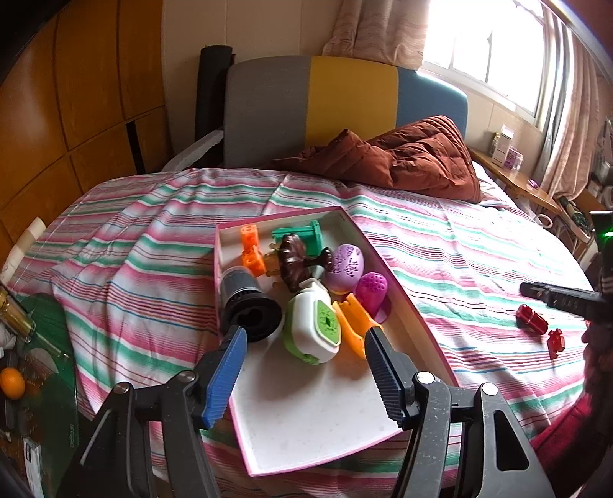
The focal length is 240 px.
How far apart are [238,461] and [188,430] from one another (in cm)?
14.6

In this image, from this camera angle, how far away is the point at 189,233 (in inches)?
13.54

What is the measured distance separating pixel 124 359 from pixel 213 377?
0.209 meters

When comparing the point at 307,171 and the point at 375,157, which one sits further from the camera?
the point at 307,171

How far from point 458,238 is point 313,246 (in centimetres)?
29.5

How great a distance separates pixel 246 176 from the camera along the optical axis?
48.0 cm

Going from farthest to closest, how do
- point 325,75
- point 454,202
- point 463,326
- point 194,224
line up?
point 325,75
point 454,202
point 194,224
point 463,326

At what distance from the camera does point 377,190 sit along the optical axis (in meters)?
0.457

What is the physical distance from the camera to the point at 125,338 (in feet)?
0.679

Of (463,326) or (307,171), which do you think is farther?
(307,171)

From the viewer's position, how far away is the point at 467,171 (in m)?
0.483

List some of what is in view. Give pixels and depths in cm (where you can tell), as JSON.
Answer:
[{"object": "black cylinder", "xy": [249, 306], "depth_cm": 19.6}, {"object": "orange fruit", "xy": [12, 383]}, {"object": "orange clip", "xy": [356, 326], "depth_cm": 21.9}, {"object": "brown quilt", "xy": [414, 161], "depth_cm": 46.0}, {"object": "pink-rimmed white tray", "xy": [306, 413], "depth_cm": 17.4}, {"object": "wooden shelf", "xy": [517, 179]}]

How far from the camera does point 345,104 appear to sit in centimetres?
78.5

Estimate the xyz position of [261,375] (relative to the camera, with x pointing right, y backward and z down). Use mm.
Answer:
(-39, -198, 98)

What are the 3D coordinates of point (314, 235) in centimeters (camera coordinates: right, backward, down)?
(1.2, -28.2, -4.0)

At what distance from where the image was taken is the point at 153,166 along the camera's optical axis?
0.998 m

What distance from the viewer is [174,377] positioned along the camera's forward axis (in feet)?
0.235

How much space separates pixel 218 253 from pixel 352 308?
0.172 m
